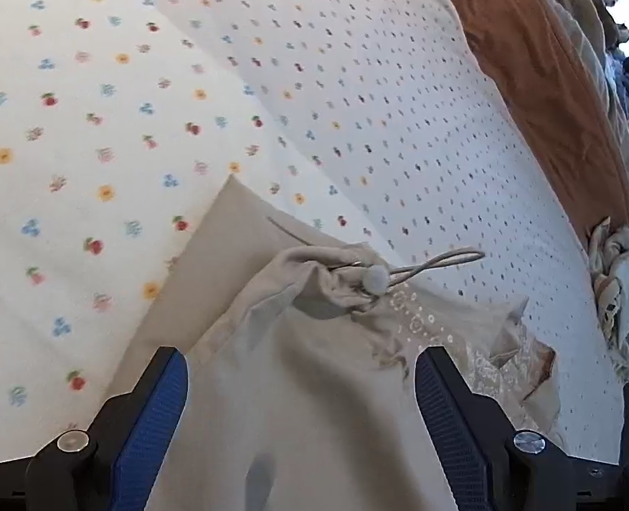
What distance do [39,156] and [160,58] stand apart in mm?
97

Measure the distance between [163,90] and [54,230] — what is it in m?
0.100

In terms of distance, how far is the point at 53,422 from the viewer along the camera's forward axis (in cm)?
13.6

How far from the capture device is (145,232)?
18.7 centimetres

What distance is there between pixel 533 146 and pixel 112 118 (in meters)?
0.776

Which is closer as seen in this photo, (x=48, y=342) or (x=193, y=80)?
(x=48, y=342)

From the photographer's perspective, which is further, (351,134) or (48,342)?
(351,134)

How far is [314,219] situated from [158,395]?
0.191 metres

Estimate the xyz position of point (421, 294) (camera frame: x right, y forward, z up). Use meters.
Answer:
(0.075, 0.305, -0.028)

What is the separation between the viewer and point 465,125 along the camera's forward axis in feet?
1.735

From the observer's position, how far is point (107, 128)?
185 mm

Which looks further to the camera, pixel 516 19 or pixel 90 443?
pixel 516 19

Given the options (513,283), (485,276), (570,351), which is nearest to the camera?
(485,276)

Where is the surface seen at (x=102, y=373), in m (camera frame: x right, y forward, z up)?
(-0.083, 0.156, -0.047)

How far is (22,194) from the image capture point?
14.9cm

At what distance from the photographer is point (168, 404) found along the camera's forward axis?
9.6 cm

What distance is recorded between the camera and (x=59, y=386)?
0.142 m

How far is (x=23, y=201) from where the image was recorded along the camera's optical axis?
5.84 inches

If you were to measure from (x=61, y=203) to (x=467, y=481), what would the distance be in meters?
0.172

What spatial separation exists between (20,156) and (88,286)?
0.062 m

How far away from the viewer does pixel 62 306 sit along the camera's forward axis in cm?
15.1

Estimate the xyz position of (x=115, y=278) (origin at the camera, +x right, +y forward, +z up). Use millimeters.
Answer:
(-83, 171, -10)

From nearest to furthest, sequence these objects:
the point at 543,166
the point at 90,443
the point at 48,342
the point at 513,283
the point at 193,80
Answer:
the point at 90,443 < the point at 48,342 < the point at 193,80 < the point at 513,283 < the point at 543,166
